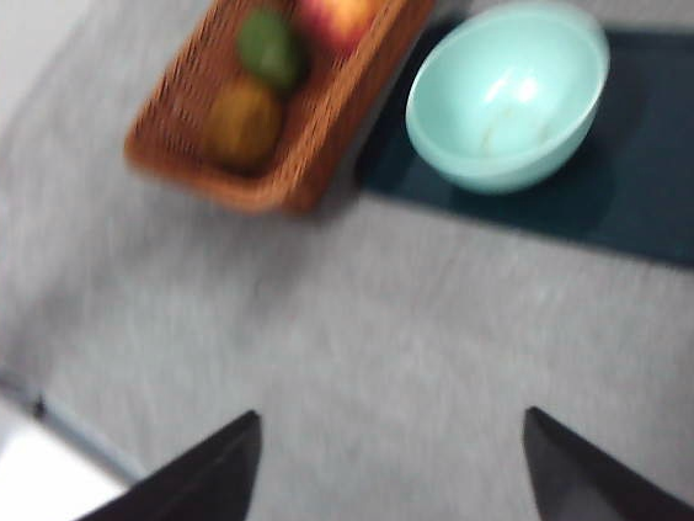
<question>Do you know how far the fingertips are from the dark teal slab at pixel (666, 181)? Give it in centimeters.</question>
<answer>The separation between the fingertips and the dark teal slab at pixel (666, 181) measures 28.8 cm.</answer>
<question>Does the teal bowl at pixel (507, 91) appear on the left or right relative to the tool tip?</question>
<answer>The lateral correction needed for the teal bowl at pixel (507, 91) is to the right.</answer>
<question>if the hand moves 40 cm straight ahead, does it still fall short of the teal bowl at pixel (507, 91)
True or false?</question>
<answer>False.</answer>
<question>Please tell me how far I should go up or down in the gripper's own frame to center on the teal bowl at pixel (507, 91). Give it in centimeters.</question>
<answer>The tool-frame vertical offset from the gripper line to the teal bowl at pixel (507, 91) comes out to 6.3 cm up.</answer>
